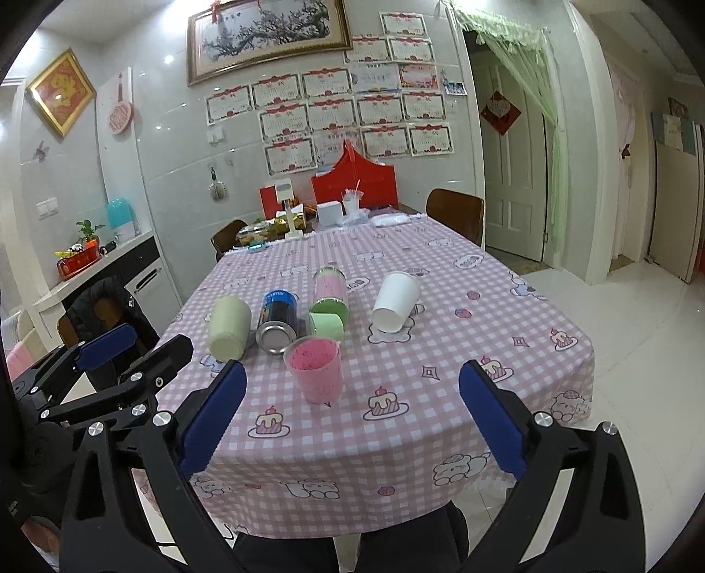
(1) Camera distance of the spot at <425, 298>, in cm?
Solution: 50.4 centimetres
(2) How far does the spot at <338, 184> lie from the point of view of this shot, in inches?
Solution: 49.6 inches
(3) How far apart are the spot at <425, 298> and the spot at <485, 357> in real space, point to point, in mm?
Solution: 188 millimetres
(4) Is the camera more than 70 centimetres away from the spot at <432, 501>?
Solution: No
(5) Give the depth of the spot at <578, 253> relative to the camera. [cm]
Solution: 166.9 centimetres
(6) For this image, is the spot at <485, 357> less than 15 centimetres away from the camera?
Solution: No
